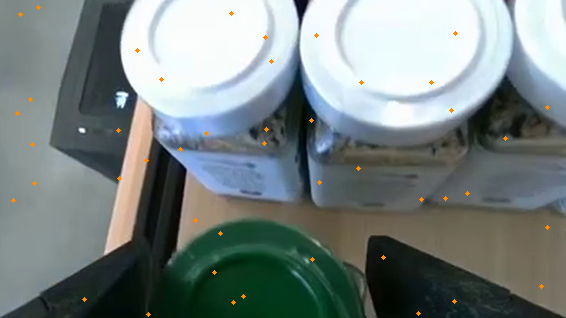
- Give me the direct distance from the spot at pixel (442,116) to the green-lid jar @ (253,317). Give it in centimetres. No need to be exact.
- 6 centimeters
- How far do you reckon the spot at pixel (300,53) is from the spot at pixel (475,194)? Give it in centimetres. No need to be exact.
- 10 centimeters
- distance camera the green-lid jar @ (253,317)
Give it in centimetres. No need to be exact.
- 9 centimeters
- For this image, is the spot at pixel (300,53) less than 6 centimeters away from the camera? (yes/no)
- no
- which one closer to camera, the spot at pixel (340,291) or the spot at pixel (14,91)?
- the spot at pixel (340,291)
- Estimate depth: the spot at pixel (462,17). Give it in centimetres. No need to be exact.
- 10 centimeters
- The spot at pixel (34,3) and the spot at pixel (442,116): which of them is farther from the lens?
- the spot at pixel (34,3)
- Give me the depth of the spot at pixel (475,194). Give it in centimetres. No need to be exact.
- 17 centimeters
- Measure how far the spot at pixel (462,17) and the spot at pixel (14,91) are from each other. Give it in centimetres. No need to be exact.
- 135 centimeters
